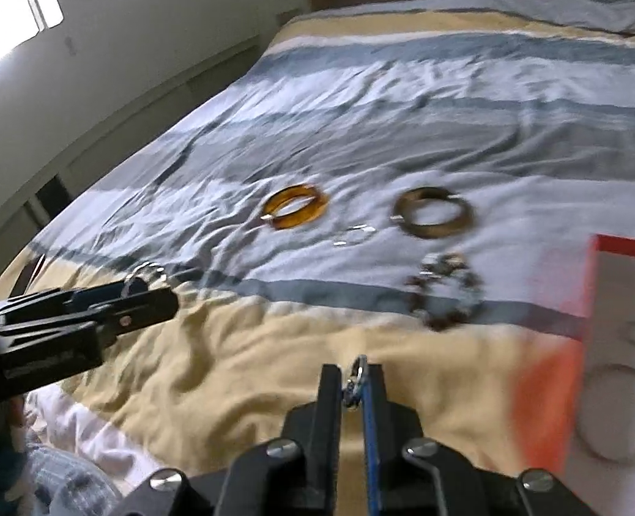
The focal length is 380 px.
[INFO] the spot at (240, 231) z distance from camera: 43.2 centimeters
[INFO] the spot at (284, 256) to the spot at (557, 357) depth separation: 17.4 centimeters
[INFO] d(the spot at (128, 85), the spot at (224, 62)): 64.4 centimeters
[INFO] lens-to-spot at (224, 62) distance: 185.1 centimeters
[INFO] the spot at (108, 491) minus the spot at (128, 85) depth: -117.7 centimeters
